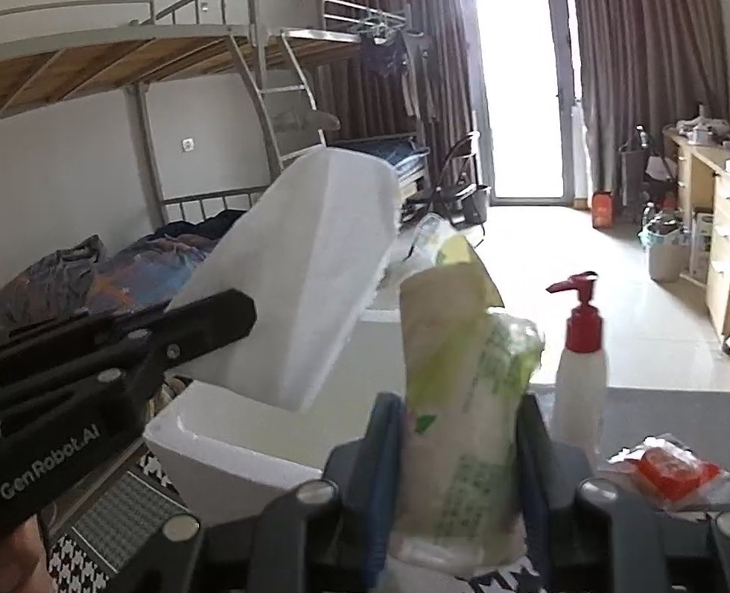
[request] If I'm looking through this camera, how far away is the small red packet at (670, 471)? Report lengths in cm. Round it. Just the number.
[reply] 29
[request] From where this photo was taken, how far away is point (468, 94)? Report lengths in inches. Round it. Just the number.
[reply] 133
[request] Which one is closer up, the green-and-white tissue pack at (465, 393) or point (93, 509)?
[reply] green-and-white tissue pack at (465, 393)
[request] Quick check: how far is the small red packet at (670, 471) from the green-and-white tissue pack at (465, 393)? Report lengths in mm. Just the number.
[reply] 314
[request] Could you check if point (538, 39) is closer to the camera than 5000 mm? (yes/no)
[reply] Yes
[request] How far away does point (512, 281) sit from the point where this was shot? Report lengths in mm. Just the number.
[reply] 2412
